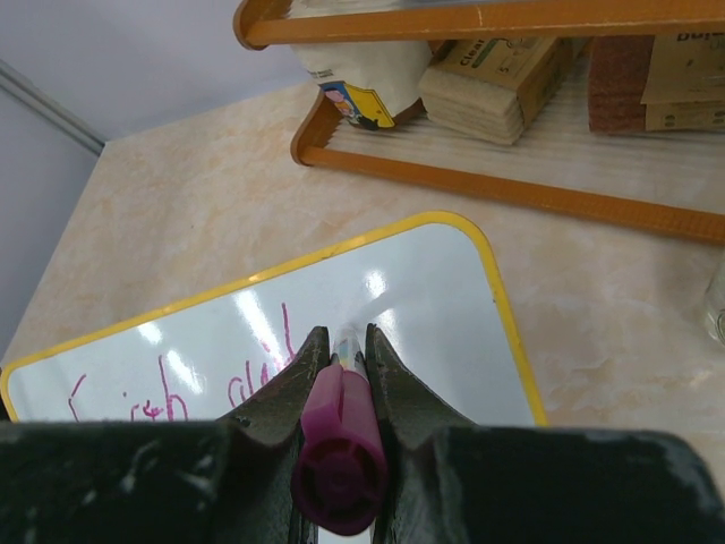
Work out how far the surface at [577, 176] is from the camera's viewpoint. Somewhere near 38 cm.
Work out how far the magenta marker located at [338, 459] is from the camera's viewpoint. Somewhere near 7 cm.
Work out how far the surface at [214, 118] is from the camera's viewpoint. Somewhere near 70 cm.
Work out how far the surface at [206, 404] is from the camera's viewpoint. Somewhere near 26 cm.
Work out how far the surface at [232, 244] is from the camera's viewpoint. Somewhere near 55 cm.
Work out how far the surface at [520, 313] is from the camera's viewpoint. Somewhere near 35 cm.
